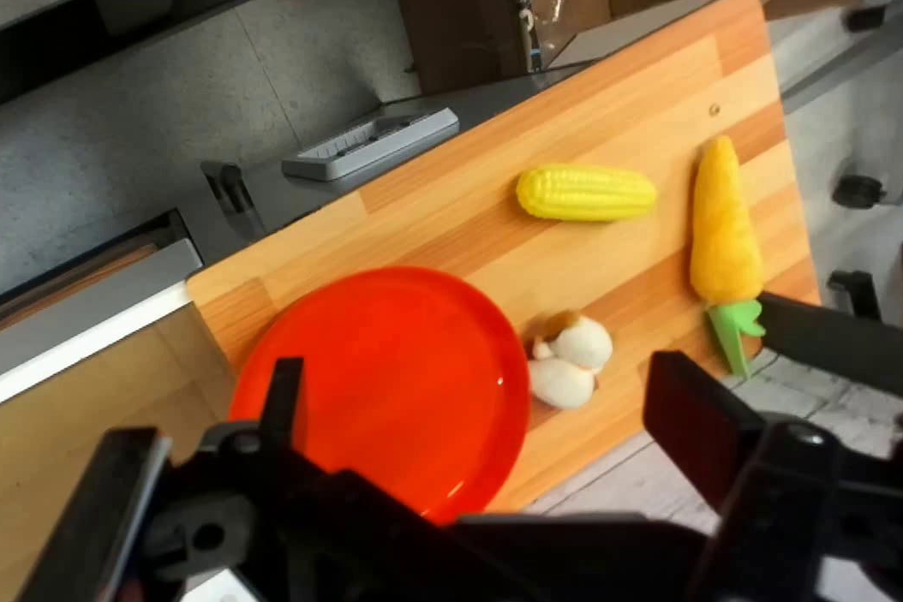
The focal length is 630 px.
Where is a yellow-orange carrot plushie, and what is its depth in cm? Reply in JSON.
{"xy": [724, 229], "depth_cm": 39.6}
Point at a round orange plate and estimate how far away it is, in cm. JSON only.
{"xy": [390, 367], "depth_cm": 36.9}
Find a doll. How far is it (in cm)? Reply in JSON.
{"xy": [569, 362], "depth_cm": 37.7}
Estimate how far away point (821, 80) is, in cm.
100.5
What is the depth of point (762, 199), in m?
0.427
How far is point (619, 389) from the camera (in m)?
0.429
